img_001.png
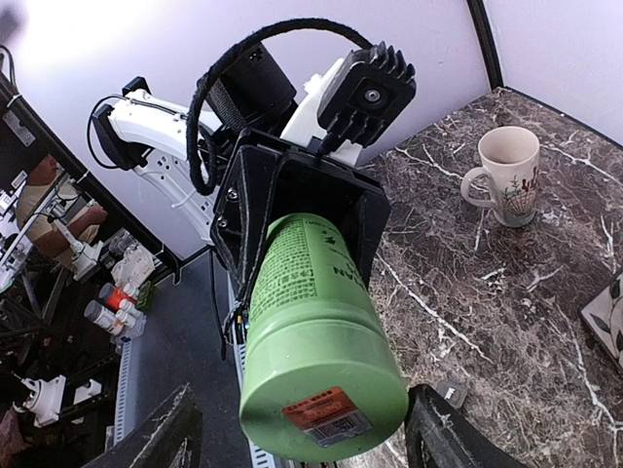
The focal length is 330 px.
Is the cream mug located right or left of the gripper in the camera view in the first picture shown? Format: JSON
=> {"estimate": "right"}
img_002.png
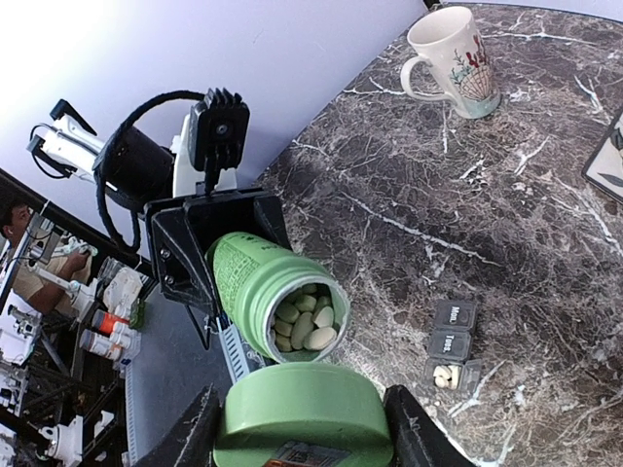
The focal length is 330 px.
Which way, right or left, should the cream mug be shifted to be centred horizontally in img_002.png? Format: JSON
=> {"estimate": "left"}
